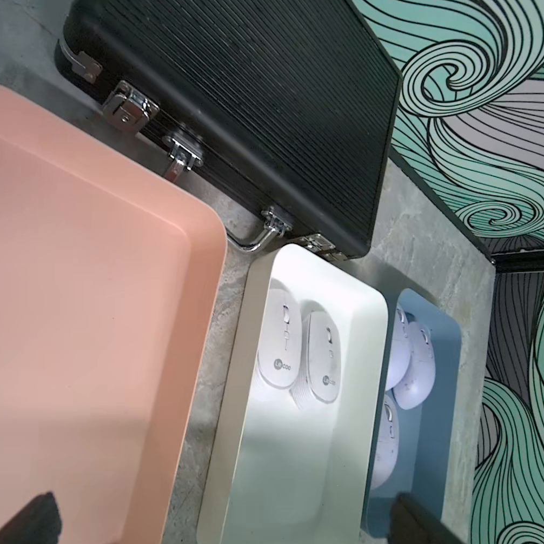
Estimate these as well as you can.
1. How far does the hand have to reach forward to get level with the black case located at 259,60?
That'd be 10.1in.
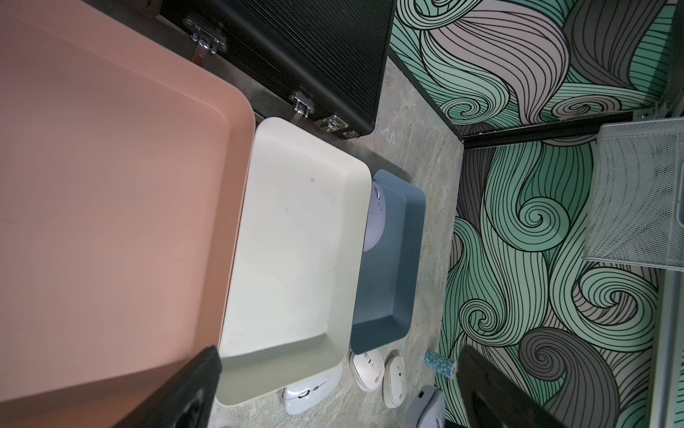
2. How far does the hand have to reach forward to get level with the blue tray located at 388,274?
That'd be 12.6in.
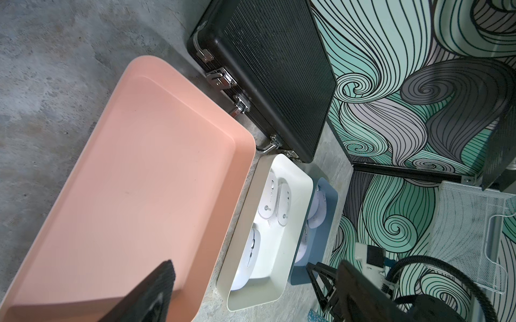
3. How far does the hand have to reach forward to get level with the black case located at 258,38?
That'd be 8.7in.
